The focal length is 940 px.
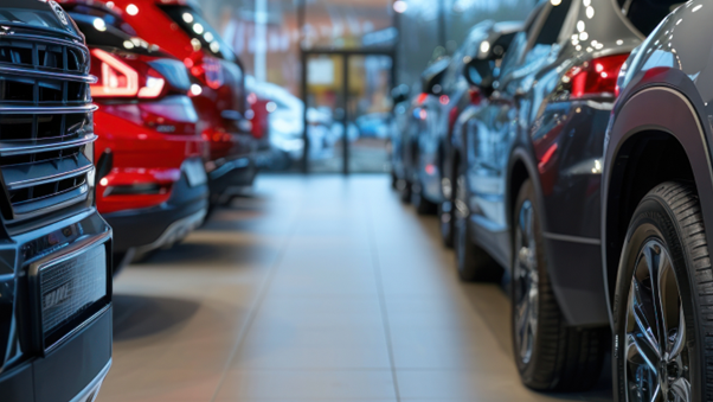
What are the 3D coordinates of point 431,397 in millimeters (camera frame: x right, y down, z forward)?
(300, 781, 3783)

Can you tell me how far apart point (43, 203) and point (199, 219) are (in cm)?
316

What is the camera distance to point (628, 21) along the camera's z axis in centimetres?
363

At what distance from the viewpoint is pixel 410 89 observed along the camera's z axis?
11.9m

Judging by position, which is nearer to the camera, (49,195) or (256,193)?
(49,195)

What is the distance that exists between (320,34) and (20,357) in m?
18.4

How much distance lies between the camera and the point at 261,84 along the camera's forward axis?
19.3 metres

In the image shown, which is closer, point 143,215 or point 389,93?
point 143,215

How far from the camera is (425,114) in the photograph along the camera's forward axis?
9.22 meters

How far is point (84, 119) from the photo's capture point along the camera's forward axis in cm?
230

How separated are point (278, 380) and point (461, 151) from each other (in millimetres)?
2403

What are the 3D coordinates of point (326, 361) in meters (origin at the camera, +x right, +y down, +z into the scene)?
(-0.14, 0.73, 4.36)

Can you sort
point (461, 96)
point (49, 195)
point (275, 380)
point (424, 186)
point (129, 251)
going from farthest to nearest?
point (424, 186) → point (461, 96) → point (129, 251) → point (275, 380) → point (49, 195)

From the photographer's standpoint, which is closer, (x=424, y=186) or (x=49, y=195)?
(x=49, y=195)

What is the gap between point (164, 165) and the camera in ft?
15.5

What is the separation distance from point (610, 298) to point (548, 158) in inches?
36.6

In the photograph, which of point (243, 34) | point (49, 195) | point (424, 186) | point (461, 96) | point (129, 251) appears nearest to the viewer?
point (49, 195)

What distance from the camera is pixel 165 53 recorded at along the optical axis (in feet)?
16.6

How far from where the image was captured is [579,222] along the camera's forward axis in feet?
10.6

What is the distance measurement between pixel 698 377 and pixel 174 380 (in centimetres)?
260

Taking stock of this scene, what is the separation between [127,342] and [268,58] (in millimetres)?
15355

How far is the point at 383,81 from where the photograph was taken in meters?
19.9

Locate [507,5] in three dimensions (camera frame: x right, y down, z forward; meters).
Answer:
(3.16, -4.08, 19.35)
